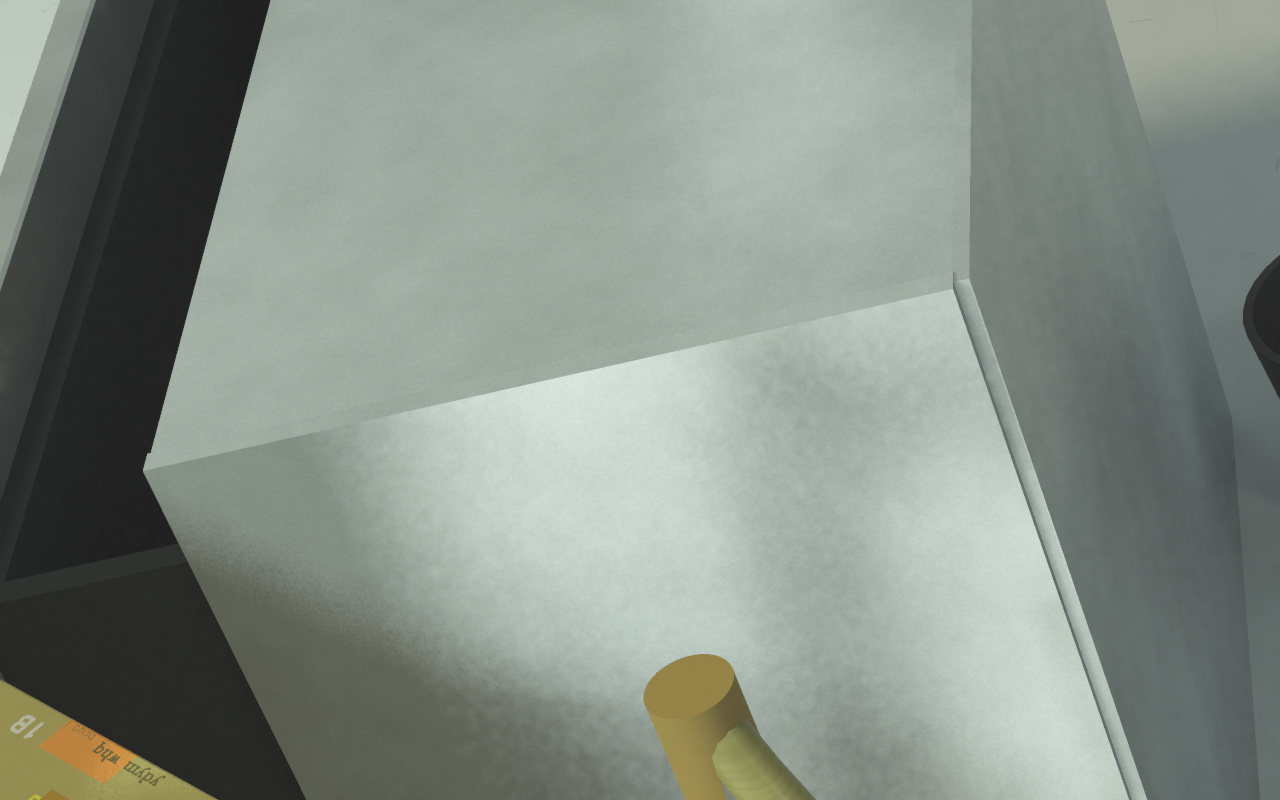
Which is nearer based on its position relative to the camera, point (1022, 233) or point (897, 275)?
point (897, 275)

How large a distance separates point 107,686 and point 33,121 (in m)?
0.186

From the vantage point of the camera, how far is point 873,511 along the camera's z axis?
93.4cm

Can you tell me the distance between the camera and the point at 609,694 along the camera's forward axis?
0.972 metres

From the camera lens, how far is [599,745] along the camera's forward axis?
3.222 ft

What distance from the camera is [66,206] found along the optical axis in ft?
3.619

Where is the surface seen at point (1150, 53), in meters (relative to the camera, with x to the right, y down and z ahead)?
(0.187, -0.127, 1.527)

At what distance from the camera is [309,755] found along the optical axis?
99.0 cm

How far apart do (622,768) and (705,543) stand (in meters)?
0.072

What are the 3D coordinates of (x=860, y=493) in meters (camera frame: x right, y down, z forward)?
(0.049, 0.021, 0.931)

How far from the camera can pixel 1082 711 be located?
0.965m

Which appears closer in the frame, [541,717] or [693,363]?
[693,363]

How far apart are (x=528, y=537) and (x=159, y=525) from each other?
0.595ft

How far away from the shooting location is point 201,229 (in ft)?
3.862

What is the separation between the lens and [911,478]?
3.044 ft

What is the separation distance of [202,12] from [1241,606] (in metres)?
0.358

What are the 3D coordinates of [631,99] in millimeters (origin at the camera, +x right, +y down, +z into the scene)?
(-2, -72, 1003)

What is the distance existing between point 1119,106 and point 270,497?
0.379 metres

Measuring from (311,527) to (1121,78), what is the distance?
0.392m

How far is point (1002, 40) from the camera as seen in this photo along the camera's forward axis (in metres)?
1.023
